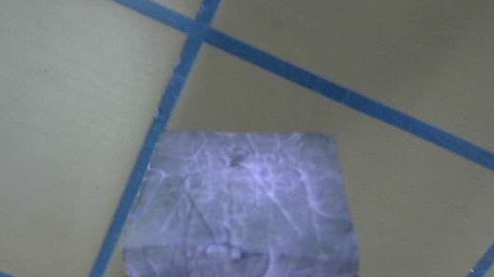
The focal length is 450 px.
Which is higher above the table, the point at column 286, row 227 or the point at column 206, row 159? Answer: the point at column 286, row 227
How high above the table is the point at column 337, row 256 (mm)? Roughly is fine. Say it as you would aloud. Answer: one hundred seventy-three millimetres
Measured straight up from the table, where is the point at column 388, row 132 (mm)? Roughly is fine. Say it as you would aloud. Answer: zero millimetres
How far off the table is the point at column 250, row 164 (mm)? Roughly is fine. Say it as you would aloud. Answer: one hundred thirty-seven millimetres
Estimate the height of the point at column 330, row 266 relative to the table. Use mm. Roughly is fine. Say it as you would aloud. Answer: one hundred seventy-three millimetres
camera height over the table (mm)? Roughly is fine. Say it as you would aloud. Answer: two hundred sixty-eight millimetres
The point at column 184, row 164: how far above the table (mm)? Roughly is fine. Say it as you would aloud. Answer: one hundred thirty-seven millimetres
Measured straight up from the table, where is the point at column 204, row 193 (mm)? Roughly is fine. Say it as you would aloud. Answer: one hundred fifty-one millimetres
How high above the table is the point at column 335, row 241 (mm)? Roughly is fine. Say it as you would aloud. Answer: one hundred sixty-nine millimetres
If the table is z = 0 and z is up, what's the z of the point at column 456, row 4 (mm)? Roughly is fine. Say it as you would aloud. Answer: zero millimetres
